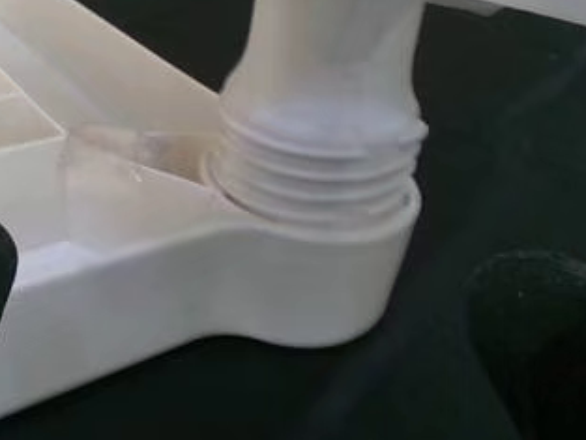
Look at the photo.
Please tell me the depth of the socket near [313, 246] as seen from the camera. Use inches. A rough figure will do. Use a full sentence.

The distance between the camera and the socket near [313, 246] comes out to 7 inches.

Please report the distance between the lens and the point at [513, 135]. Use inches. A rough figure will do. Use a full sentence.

In camera coordinates, the point at [513, 135] has a depth of 13 inches.

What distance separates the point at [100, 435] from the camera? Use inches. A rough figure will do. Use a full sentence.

The point at [100, 435] appears at a camera distance of 7 inches.

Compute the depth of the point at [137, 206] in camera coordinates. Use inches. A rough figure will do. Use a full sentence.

The camera depth at the point at [137, 206] is 7 inches.

